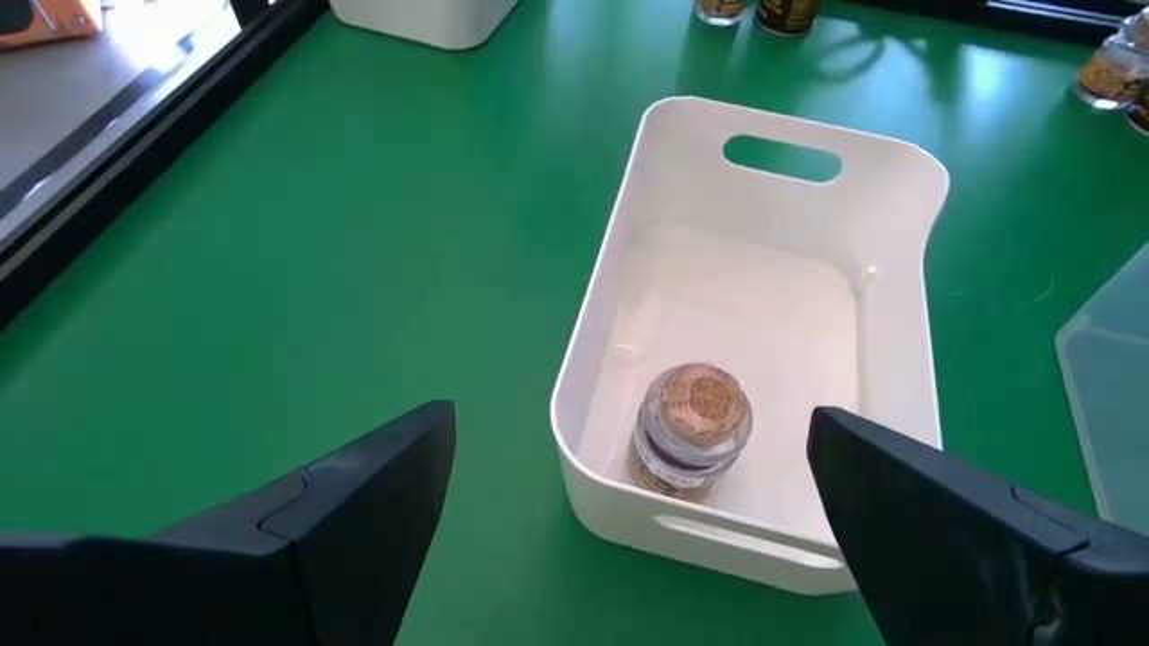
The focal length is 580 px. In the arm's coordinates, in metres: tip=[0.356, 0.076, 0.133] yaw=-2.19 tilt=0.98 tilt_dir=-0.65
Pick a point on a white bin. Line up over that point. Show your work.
White bin: at (772, 286)
Going straight down, the gripper lands at: (588, 595)
Offset right in the image ≈ 0.101 m
Offset up in the image ≈ 0.155 m
Image right, in the arm's axes = (cos(yaw), sin(yaw)) = (cos(-2.19), sin(-2.19)) = (-0.580, -0.814)
Image up, in the arm's axes = (-sin(yaw), cos(yaw)) = (0.814, -0.580)
Move = offset right * image right + offset up * image up = 0.101 * (-0.580, -0.814) + 0.155 * (0.814, -0.580) = (0.068, -0.172) m
New position = tip + move = (0.356, 0.076) + (0.068, -0.172) = (0.424, -0.096) m
Length of the move = sqrt(0.068^2 + (-0.172)^2) = 0.185 m
Lined up before the move (within 0.02 m)? 0.185 >= 0.02, so no
